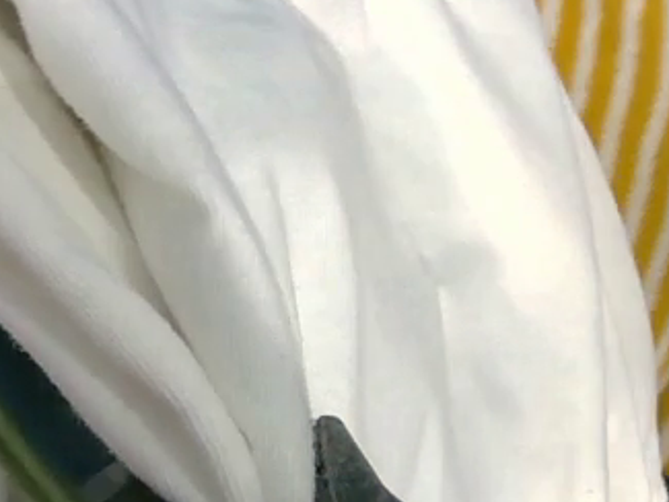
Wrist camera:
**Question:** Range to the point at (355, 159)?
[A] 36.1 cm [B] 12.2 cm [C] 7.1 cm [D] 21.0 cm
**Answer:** D

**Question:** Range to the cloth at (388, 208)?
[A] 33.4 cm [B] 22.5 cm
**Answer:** B

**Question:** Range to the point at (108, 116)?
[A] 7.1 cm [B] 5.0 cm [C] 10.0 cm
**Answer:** C

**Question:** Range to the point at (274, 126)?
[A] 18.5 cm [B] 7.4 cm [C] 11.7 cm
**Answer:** A

